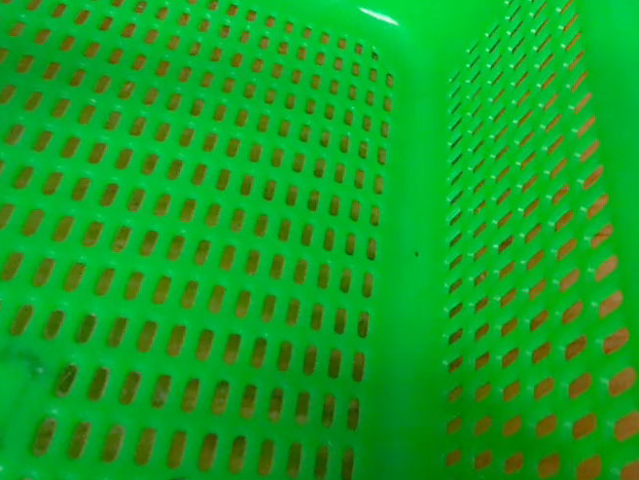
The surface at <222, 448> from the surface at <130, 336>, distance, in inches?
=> ~1.4in
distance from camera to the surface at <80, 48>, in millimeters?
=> Roughly 225mm.
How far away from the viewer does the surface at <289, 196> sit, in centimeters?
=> The camera is 21.5cm from the surface at <289, 196>.
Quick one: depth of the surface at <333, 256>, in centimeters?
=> Around 20.3cm.
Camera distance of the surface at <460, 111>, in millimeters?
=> 212mm or so.
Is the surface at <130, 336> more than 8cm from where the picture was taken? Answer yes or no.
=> yes
